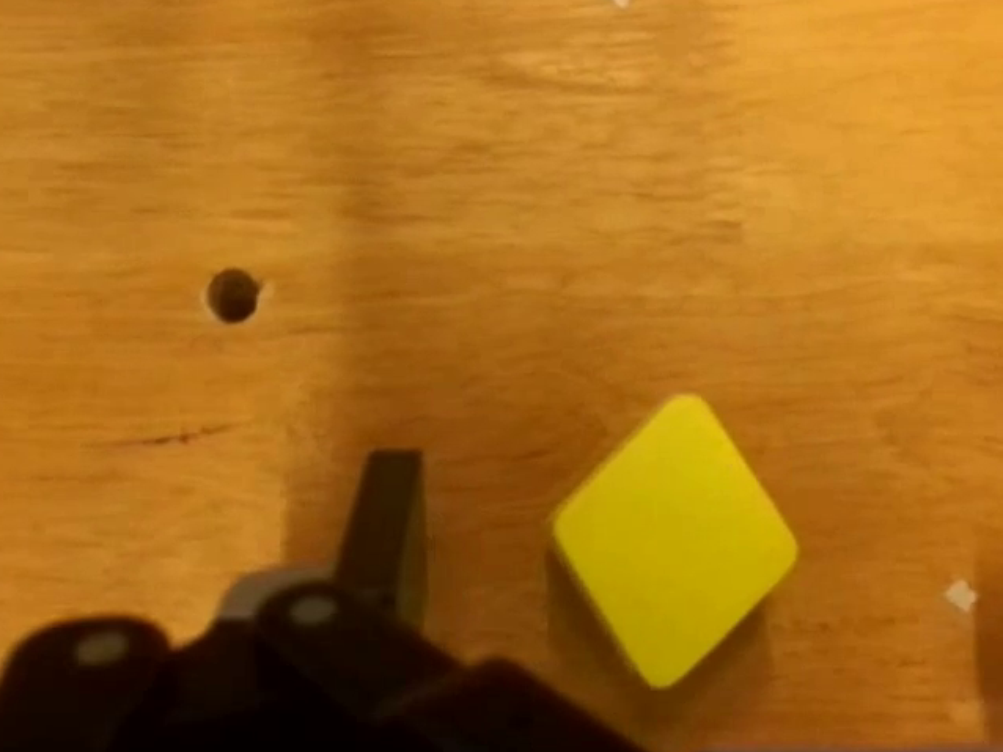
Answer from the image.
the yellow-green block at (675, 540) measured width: 0.032 m.
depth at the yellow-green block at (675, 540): 0.179 m.
